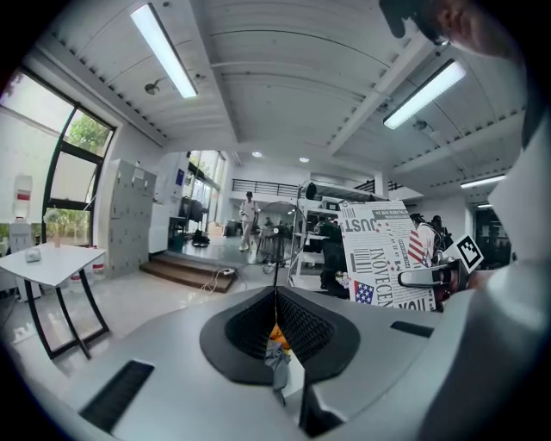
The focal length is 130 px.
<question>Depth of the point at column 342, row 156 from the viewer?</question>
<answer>2.52 metres or so.</answer>
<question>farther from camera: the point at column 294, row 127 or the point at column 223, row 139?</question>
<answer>It's the point at column 223, row 139.</answer>
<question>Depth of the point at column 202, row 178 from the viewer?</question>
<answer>Depth: 4.87 metres.</answer>
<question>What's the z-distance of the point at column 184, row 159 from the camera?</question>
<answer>Somewhere near 3.31 metres.</answer>
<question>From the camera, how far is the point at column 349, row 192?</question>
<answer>Looks like 2.07 metres.</answer>
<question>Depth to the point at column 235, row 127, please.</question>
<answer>The depth is 2.01 metres.</answer>
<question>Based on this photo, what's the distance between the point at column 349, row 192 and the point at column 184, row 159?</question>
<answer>My estimate is 4.50 metres.</answer>
